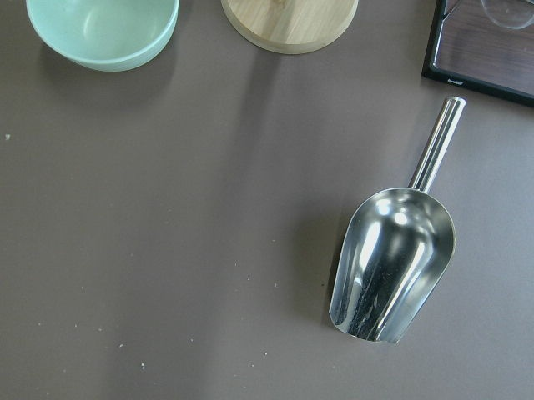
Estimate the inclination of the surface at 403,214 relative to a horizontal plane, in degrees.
around 27°

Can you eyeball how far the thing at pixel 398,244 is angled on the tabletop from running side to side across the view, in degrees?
around 74°

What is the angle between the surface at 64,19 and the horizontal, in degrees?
around 56°

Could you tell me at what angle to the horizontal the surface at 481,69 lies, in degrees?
around 1°

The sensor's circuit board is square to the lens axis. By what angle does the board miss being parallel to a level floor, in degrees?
around 9°

